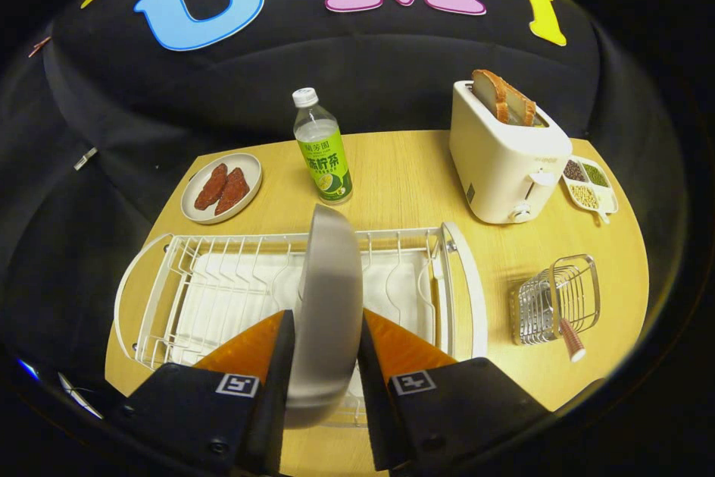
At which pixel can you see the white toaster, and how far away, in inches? (504, 158), 8.5 in
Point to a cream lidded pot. I don't see a cream lidded pot.
